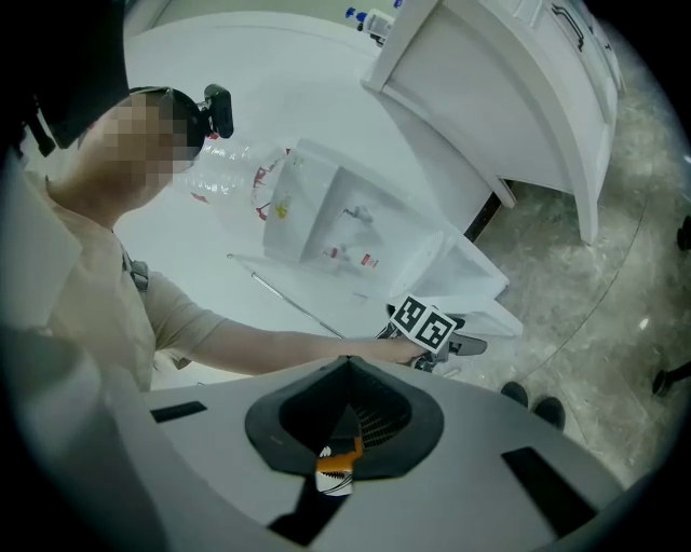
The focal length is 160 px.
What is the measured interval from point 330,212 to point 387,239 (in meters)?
0.161

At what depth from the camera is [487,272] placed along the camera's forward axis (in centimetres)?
49.8

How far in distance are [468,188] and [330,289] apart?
0.815 m

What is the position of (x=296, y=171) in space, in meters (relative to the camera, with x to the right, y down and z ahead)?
(-0.103, -0.212, 0.284)

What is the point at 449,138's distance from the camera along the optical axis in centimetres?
44.0

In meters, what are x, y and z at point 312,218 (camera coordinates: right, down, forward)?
(-0.078, -0.131, 0.343)

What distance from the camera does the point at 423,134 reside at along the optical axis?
46.0 centimetres

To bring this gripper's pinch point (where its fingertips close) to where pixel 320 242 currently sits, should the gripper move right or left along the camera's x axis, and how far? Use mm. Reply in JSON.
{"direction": "left", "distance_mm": 60}

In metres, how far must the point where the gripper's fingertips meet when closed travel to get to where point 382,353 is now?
0.199

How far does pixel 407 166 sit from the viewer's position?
20.89 inches

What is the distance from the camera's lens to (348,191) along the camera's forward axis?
1.047 ft

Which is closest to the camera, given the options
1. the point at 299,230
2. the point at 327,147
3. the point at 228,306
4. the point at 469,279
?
the point at 327,147

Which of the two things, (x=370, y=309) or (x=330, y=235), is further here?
(x=370, y=309)

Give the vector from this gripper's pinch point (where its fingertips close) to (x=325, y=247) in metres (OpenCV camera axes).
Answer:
(-0.048, -0.128, 0.290)

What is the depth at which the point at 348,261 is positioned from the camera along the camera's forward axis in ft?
1.448

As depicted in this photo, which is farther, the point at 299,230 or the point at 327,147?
the point at 299,230

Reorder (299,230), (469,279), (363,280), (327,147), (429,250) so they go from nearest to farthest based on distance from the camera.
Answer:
1. (327,147)
2. (299,230)
3. (429,250)
4. (363,280)
5. (469,279)

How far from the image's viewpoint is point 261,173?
1.148 ft

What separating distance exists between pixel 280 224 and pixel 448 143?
0.696 m

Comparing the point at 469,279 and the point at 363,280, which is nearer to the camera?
the point at 363,280

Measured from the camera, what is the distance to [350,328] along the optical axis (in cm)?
102.6

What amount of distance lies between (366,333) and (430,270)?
2.588ft

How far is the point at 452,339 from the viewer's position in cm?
25.2

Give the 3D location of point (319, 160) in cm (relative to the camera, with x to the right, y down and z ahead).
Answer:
(-5.6, -22.9, 27.5)

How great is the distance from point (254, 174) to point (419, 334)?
0.516 metres

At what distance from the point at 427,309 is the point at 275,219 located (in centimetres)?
35.4

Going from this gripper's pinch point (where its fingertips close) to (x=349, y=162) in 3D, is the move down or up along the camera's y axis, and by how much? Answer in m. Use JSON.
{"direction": "up", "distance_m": 0.281}
